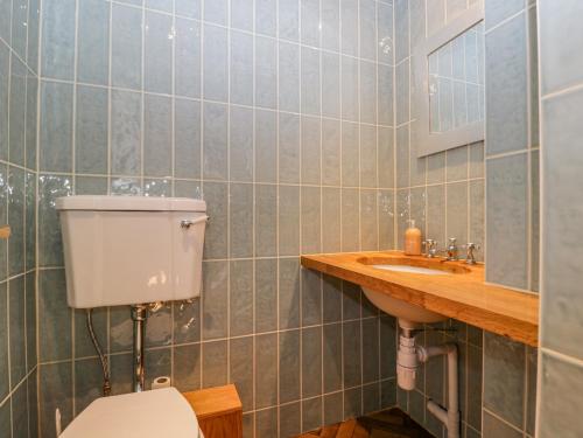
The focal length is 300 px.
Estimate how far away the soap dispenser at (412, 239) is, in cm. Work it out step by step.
Opposite edges: (412, 219), (412, 255)
Actual size ≈ 16.5 cm
Size in pixels = 255 - 219 = 36 px
Distance = focal length * actual size / size in pixels = 300 * 16.5 / 36 = 137.5 cm
